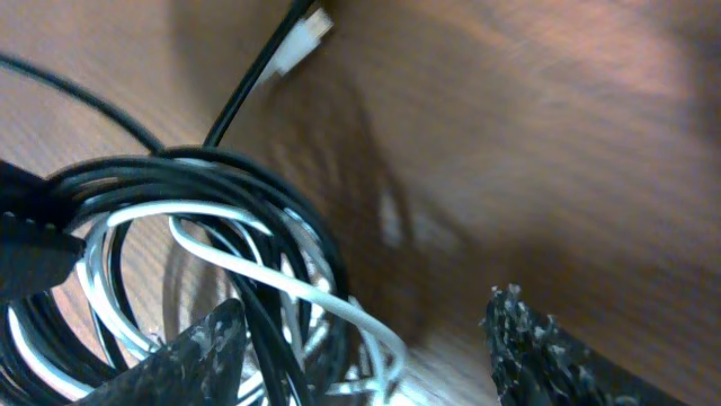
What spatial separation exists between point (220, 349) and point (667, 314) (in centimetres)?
10.5

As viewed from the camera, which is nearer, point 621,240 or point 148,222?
point 621,240

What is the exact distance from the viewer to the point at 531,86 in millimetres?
103

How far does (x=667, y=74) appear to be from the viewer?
9.2 centimetres

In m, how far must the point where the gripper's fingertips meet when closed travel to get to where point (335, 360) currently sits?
0.016

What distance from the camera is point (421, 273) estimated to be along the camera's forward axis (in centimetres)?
10.9

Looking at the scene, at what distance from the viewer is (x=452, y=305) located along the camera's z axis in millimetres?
106

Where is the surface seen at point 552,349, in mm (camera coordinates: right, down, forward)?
(37, 28, 68)

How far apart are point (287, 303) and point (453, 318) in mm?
47

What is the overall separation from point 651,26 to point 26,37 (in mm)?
274

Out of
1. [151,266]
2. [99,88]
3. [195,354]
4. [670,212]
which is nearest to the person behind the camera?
[195,354]

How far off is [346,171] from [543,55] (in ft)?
0.219

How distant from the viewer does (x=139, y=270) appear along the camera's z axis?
0.494ft

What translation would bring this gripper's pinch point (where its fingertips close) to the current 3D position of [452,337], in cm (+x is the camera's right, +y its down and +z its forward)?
(2.8, 0.4, 1.0)

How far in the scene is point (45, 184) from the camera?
86 millimetres

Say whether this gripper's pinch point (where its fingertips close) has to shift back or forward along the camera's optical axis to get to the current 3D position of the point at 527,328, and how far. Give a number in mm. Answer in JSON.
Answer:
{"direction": "back", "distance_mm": 18}

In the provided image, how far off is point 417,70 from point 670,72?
6.5 centimetres

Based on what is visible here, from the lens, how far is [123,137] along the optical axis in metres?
0.161

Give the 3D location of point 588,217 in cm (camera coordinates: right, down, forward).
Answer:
(6.1, 0.4, 9.5)

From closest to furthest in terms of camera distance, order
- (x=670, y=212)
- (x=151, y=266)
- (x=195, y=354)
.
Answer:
1. (x=195, y=354)
2. (x=670, y=212)
3. (x=151, y=266)

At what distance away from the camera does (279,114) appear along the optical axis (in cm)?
13.2

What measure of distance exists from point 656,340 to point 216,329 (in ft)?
0.338

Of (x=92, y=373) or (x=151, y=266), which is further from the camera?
(x=151, y=266)

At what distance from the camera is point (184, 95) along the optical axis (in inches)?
5.89

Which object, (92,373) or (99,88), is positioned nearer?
(92,373)

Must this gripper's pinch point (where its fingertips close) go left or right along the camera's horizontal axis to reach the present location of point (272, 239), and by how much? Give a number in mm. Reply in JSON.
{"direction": "left", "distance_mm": 23}

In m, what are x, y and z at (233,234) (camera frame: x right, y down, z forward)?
(-0.033, 0.009, 0.097)
